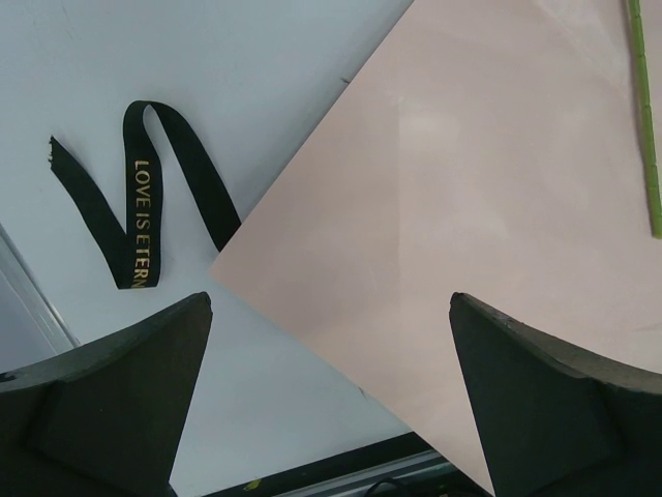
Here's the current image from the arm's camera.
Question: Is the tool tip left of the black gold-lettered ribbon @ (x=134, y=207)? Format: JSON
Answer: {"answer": false}

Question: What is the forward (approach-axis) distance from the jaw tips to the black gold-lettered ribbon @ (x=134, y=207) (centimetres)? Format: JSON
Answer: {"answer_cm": 12.9}

